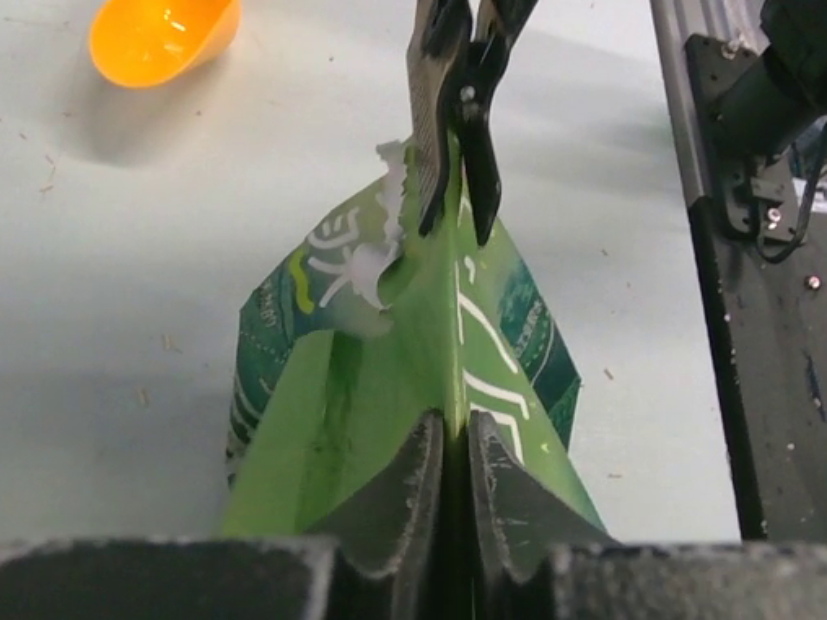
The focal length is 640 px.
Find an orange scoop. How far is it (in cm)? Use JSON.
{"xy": [170, 20], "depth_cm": 37.8}
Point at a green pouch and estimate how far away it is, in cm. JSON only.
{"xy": [383, 324], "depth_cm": 18.7}
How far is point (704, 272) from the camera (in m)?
0.453
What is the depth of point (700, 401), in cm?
39.6
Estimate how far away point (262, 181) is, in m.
0.370
